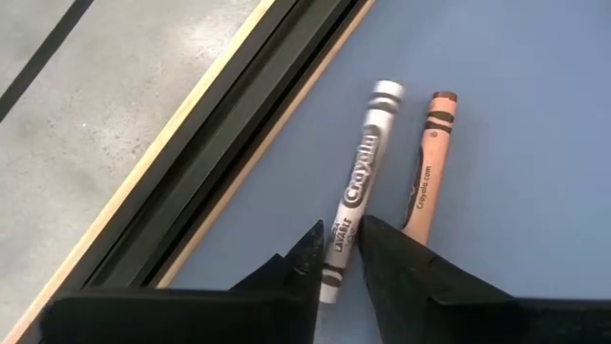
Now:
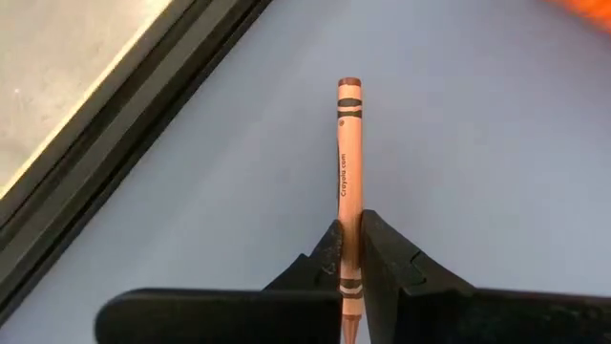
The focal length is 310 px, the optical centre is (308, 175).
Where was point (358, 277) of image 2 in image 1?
on the gripper
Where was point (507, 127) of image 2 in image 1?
out of view
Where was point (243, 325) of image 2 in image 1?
on the gripper
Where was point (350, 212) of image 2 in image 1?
moved
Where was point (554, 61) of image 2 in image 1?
out of view
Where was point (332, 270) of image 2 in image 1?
on the gripper
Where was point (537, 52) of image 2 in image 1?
out of view
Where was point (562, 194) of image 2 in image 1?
out of view
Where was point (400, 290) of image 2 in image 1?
on the gripper
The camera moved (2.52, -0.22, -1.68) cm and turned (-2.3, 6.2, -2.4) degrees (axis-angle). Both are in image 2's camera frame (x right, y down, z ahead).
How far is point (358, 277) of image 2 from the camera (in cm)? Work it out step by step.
In image 1: it moves with the camera, so can't triangulate
Depth ≈ 8.6 cm
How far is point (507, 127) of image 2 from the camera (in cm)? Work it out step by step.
In image 1: out of view, so can't triangulate
Depth ≈ 12.3 cm
